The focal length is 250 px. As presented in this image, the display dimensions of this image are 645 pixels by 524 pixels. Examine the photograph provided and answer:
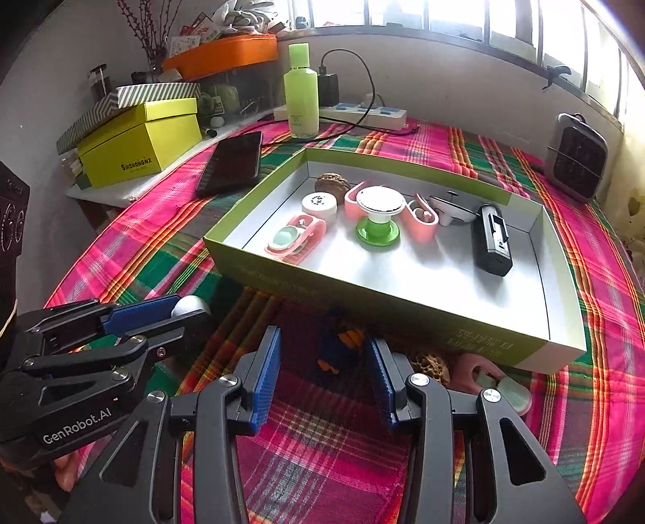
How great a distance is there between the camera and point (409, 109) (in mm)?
483

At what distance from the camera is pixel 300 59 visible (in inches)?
10.43

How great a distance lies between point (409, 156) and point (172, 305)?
0.996 feet

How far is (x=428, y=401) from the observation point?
0.210 ft

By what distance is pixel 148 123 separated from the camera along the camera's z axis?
0.278m

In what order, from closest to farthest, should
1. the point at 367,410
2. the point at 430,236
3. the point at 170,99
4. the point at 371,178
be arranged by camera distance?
the point at 367,410 → the point at 430,236 → the point at 371,178 → the point at 170,99

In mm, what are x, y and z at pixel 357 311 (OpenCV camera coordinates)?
(18, 26, 127)

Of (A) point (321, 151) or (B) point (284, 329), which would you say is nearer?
(B) point (284, 329)

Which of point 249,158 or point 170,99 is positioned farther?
point 170,99

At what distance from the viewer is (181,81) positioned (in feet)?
1.315

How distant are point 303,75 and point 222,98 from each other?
0.280 m

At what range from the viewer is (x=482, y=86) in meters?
0.362

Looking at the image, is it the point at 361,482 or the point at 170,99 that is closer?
the point at 361,482

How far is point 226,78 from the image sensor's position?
0.407m

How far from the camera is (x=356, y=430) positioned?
0.323ft

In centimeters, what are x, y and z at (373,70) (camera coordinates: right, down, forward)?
(12.0, -45.3, 45.0)

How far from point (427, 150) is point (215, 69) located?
461 mm

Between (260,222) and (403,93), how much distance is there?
0.510 meters

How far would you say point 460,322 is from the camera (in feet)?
0.324

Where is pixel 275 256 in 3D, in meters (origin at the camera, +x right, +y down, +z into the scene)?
(-0.028, -0.003, 0.149)

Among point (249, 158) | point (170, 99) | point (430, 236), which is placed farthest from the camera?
point (170, 99)

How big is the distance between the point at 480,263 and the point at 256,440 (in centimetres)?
18.4

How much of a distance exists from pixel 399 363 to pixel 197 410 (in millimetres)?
74
